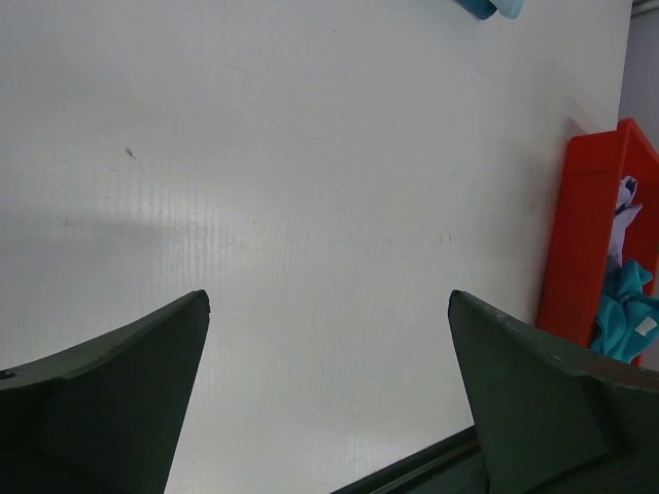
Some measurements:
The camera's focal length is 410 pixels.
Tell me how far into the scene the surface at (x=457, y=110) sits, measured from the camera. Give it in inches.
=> 16.1 inches
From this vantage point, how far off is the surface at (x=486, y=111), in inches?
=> 17.4 inches
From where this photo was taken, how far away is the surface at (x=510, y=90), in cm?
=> 47.3 centimetres
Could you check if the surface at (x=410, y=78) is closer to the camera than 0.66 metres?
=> Yes
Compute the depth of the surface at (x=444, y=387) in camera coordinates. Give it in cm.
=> 44.7 centimetres
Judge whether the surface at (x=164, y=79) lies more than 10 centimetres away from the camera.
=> Yes
